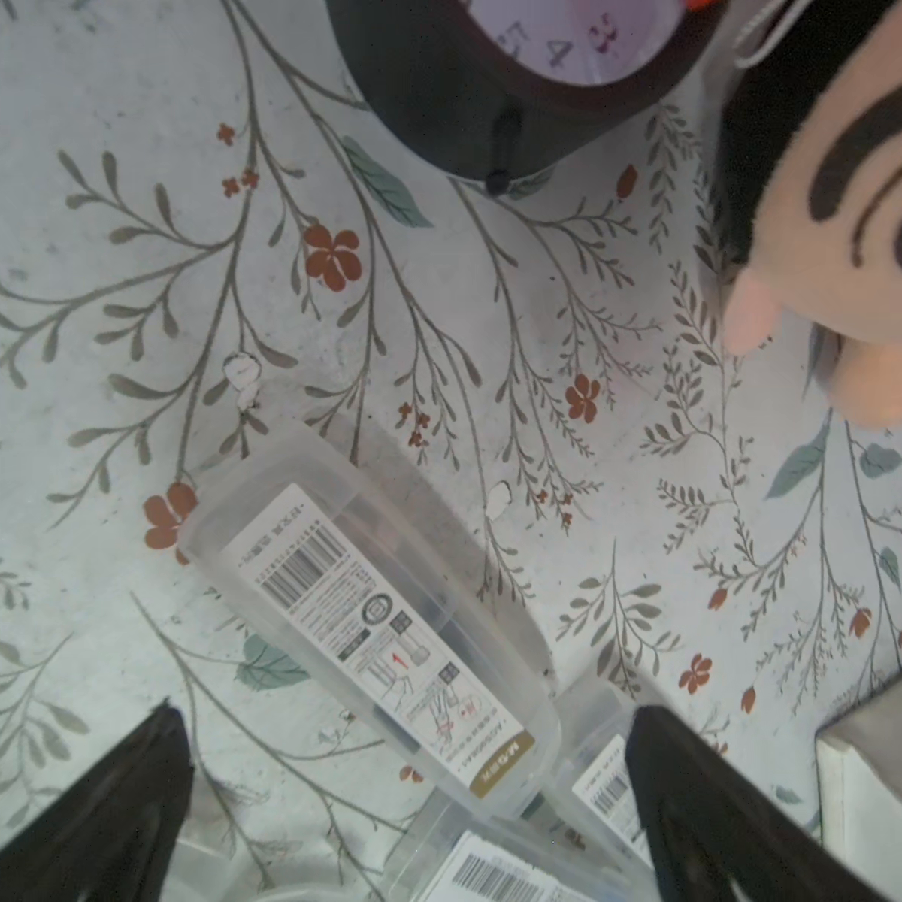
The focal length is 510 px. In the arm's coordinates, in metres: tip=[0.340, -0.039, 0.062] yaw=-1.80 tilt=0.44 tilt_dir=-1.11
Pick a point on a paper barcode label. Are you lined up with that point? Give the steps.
Paper barcode label: pixel (289, 552)
Going straight down, the gripper lands at: (367, 614)
Offset right in the image ≈ -0.019 m
Offset up in the image ≈ 0.018 m
Image right, in the arm's axes = (cos(yaw), sin(yaw)) = (cos(-1.80), sin(-1.80)) = (-0.227, -0.974)
Image up, in the arm's axes = (-sin(yaw), cos(yaw)) = (0.974, -0.227)
Move = offset right · image right + offset up · image up = -0.019 · (-0.227, -0.974) + 0.018 · (0.974, -0.227) = (0.022, 0.014) m
Target = tip + move = (0.340, -0.039) + (0.022, 0.014) = (0.362, -0.025) m
Distance to move = √(0.022² + 0.014²) = 0.026 m
Lined up (within 0.02 m)? 0.026 ≥ 0.02, so no
